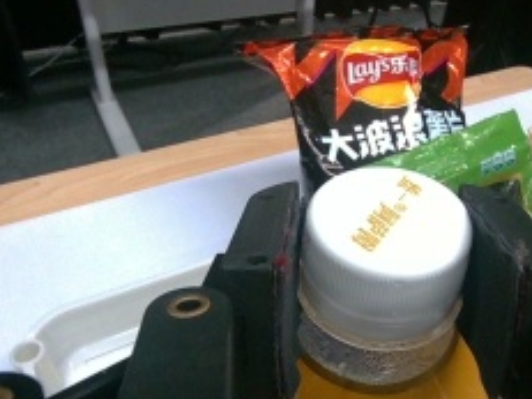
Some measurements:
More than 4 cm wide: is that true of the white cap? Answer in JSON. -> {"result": false}
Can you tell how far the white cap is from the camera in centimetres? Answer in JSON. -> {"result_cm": 9.2}
